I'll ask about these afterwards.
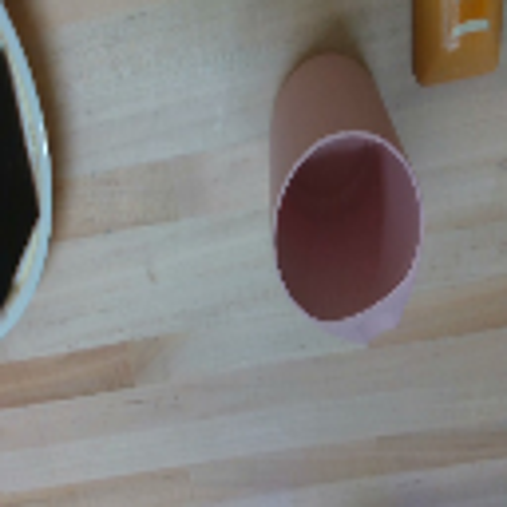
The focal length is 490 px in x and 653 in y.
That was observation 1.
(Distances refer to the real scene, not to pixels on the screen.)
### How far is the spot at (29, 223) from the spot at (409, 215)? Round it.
0.23 metres.

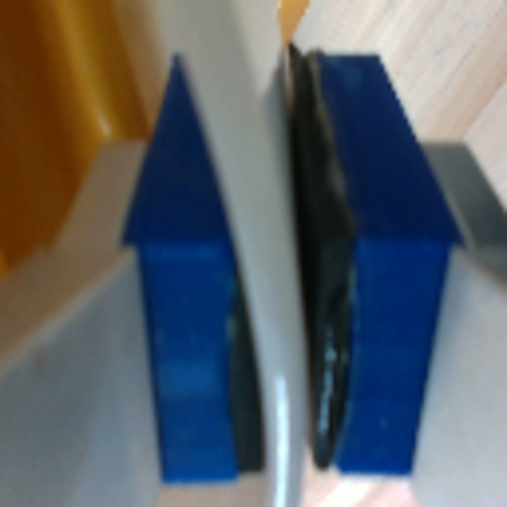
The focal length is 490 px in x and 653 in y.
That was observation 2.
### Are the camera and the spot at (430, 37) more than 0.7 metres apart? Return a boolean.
False

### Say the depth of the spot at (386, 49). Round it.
0.35 metres.

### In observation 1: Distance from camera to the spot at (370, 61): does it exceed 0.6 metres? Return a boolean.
False

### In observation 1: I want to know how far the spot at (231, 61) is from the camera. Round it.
0.31 metres.

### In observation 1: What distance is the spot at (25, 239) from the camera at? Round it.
0.32 metres.

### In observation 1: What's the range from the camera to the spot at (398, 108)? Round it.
0.33 metres.

